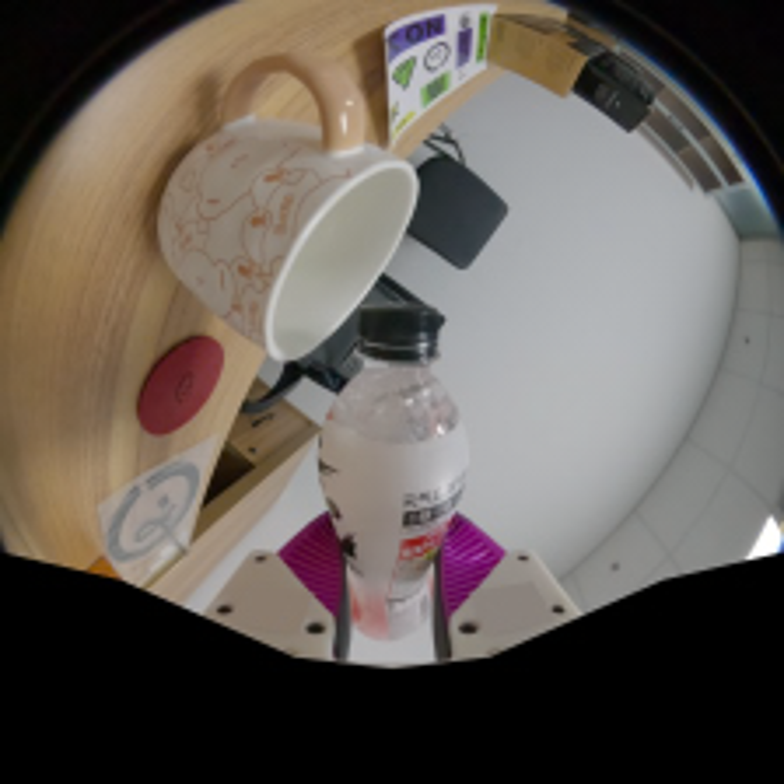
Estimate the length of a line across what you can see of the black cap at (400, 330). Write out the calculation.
Actual span ≈ 1.8 cm
Edge pixels: (400, 302), (400, 362)
Span in the image = 362 - 302 = 60 px
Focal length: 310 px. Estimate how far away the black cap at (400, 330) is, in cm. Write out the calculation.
Distance from the camera = focal length * actual span / span in the image = 310 * 1.8 / 60 = 9.3 cm
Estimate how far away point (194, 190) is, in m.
0.068
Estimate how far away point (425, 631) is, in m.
1.024
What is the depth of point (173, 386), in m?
0.175
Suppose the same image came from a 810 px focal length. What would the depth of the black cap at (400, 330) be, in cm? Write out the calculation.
Distance from the camera = focal length * actual span / span in the image = 810 * 1.8 / 60 = 24.3 cm
